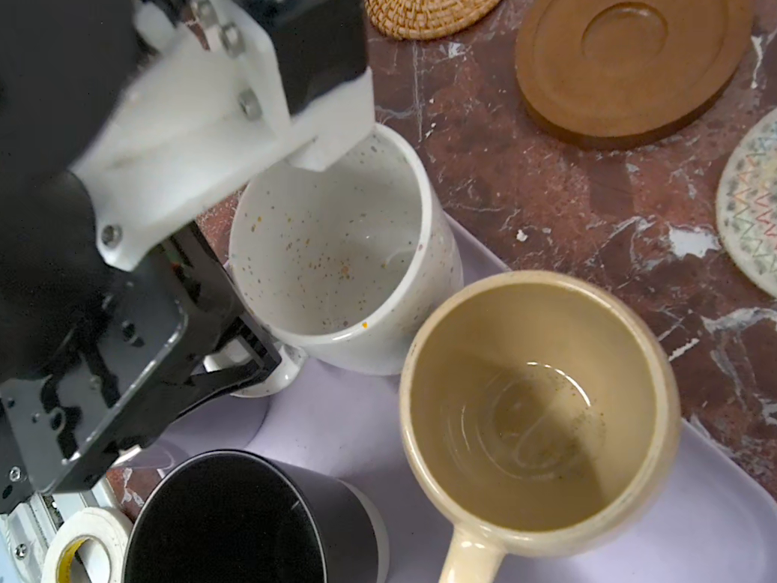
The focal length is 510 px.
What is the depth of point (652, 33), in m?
0.261
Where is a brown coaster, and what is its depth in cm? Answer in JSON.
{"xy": [633, 41], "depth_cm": 26.4}
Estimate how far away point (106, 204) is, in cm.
13.2
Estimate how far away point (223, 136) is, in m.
0.140
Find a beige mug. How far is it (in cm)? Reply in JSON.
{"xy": [538, 381], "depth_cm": 23.8}
